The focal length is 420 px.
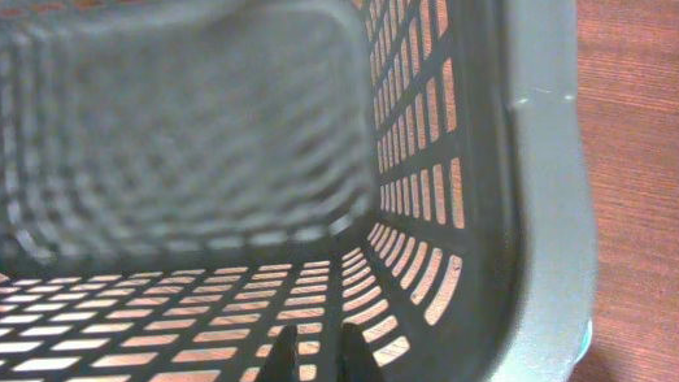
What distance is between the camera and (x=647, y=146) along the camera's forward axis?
1.250ft

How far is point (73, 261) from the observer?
36.8 centimetres

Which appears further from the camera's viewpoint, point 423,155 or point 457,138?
point 423,155

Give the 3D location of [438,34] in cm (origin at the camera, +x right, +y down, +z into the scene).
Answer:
(3.7, -6.0, 16.2)

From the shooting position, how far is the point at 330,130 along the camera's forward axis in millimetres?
362

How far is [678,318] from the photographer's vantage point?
0.375 meters

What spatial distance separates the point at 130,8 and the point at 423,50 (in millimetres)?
307

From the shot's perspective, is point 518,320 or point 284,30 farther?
point 284,30

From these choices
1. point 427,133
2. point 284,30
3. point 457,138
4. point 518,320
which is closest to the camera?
point 518,320

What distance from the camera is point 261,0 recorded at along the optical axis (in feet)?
1.199

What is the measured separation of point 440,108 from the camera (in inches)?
6.47

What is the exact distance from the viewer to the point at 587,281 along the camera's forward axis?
10.6cm

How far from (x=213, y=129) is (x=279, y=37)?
9.9cm

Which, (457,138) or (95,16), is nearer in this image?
(457,138)

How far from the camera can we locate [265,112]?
1.198 feet

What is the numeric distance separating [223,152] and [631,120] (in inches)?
14.31

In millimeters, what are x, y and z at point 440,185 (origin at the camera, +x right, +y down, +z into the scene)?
(41, -2, 174)

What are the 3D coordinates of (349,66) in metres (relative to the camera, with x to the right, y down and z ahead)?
(0.009, -0.107, 0.363)

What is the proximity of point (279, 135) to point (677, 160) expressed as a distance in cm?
35.1

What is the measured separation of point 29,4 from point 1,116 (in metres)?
0.104

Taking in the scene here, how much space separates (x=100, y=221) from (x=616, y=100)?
0.475 metres

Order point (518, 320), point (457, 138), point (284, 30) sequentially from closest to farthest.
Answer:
1. point (518, 320)
2. point (457, 138)
3. point (284, 30)

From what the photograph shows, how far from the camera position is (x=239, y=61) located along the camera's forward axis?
36.7cm
